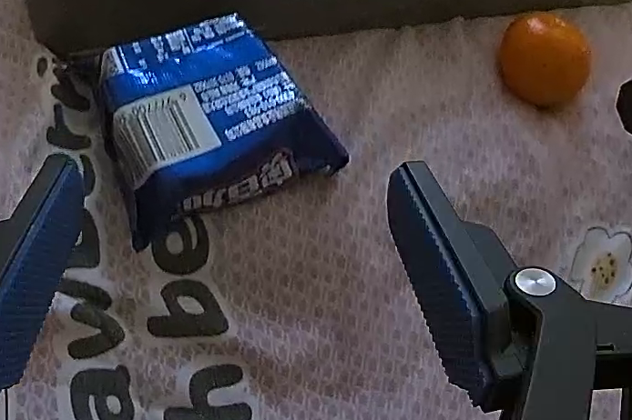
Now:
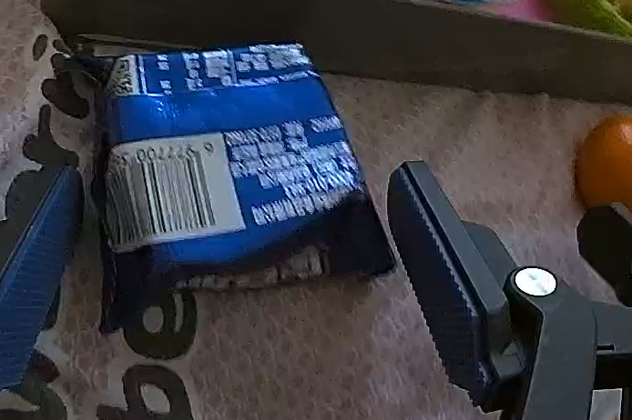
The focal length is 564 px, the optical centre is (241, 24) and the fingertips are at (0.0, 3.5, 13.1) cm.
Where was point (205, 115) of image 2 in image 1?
[175, 75]
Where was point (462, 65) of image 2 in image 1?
[377, 7]
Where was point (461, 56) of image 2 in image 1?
[374, 0]
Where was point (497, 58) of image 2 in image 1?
out of view
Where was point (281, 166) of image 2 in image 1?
[239, 98]
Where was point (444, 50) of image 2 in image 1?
out of view
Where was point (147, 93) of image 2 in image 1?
[129, 70]
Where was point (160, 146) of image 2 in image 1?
[148, 103]
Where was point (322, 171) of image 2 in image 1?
[270, 95]
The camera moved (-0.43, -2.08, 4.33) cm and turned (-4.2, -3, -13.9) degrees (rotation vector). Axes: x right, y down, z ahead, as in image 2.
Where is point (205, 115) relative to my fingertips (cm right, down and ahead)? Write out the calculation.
Match in image 1: (175, 75)
Lens distortion: small
Without the rotation = (175, 75) rotated by (4.2, 3, 13.9) degrees = (199, 20)
Shift in y = 20 − 115 = -95 px
Pixels from centre = 20 − 24 = -4 px
Depth = (focal length × move down − pixels from centre × move ahead) ÷ shift = (564 × (-2.08) − (-4) × 4.33) ÷ (-95) = (-1173.12 − (-17.32)) ÷ (-95) = -1155.8 ÷ (-95) = 12.2 cm
Right of the camera = (x − centre x) × depth ÷ focal length = (205 − 241) × 12.2 ÷ 564 = -0.8 cm
Down from the camera = (y − centre y) × depth ÷ focal length = (115 − 24) × 12.2 ÷ 564 = 2.0 cm
Offset = (right, down, depth) − fingertips = (-0.8, 2.0, 12.2) − (0.0, 3.5, 13.1) = (-0.8, -1.5, -0.9) cm
If I closed now, would that point be between the fingertips? maybe
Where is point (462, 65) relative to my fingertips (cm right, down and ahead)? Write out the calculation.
Match in image 1: (377, 7)
Lens distortion: large, but it has little effect on this depth
Without the rotation = (377, 7) rotated by (4.2, 3, 13.9) degrees = (414, 3)
Shift in y = 3 − 65 = -62 px
Pixels from centre = 3 − 24 = -21 px
Depth = (focal length × move down − pixels from centre × move ahead) ÷ shift = (564 × (-2.08) − (-21) × 4.33) ÷ (-62) = (-1173.12 − (-90.93)) ÷ (-62) = -1082.19 ÷ (-62) = 17.5 cm
Right of the camera ≈ 7.2 cm
Down from the camera ≈ 1.3 cm
Offset = (right, down, depth) − fingertips = (7.2, 1.3, 17.5) − (0.0, 3.5, 13.1) = (7.2, -2.2, 4.4) cm
If I closed now, would that point be between the fingertips? no
